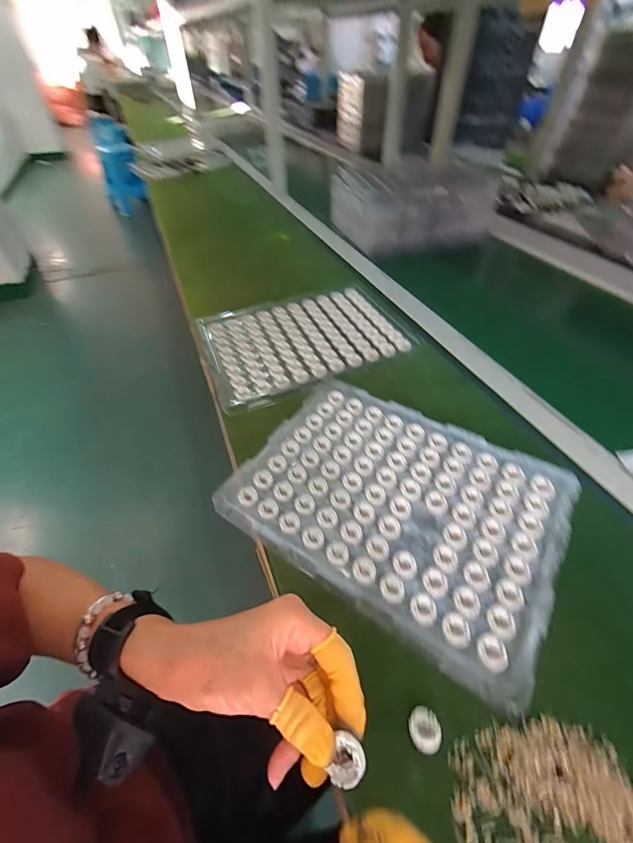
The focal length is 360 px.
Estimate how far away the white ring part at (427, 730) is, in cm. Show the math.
Endpoints: (418, 705), (431, 755)
Actual size ≈ 4.1 cm
Size in the image = √((431 - 418)² + (755 - 705)²) = 52 px
Distance from the camera = focal length · actual size / size in the image = 360 · 4.1 / 52 = 28.4 cm
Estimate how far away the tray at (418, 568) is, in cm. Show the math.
Endpoints: (218, 489), (529, 709)
Actual size ≈ 44.5 cm
Size in the image = √((529 - 218)² + (709 - 489)²) = 381 px
Distance from the camera = focal length · actual size / size in the image = 360 · 44.5 / 381 = 42.0 cm
